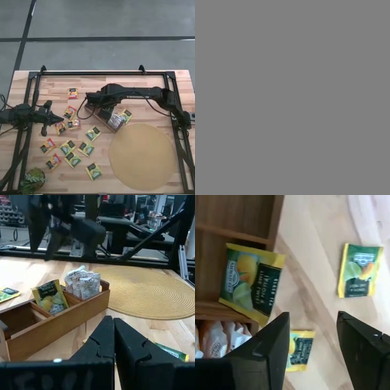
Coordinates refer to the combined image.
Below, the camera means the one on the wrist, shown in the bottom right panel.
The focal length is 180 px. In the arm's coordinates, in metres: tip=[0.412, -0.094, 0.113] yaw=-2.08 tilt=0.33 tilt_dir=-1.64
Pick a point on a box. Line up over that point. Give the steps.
Box: pixel (203, 268)
Spot straight below the gripper: (280, 286)
Gap right in the picture ≈ -0.082 m
Gap up in the picture ≈ 0.025 m
Picture right, in the arm's axes = (cos(yaw), sin(yaw)) = (cos(-2.08), sin(-2.08)) = (-0.487, -0.873)
Picture up, in the arm's axes = (-sin(yaw), cos(yaw)) = (0.873, -0.487)
Move = gap right × picture right + gap up × picture up = -0.082 × (-0.487, -0.873) + 0.025 × (0.873, -0.487) = (0.062, 0.059) m
Target = tip + move = (0.412, -0.094) + (0.062, 0.059) = (0.474, -0.035) m
Distance to move = √(0.062² + 0.059²) = 0.086 m
Lined up before moving (within 0.02 m)? 0.086 ≥ 0.02, so no
